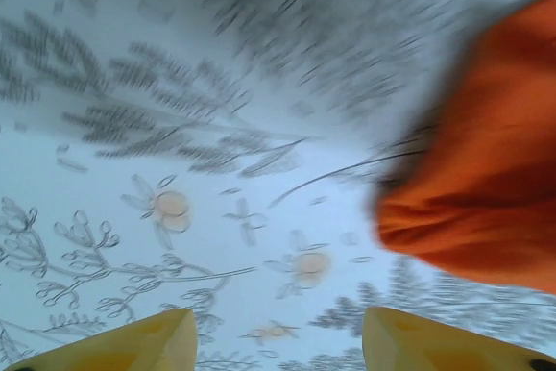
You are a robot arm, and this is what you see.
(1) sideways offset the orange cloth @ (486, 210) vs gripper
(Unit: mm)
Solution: 70 mm to the right to line up with the orange cloth @ (486, 210).
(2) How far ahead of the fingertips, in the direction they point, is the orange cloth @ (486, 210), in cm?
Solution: Something like 4.0 cm.
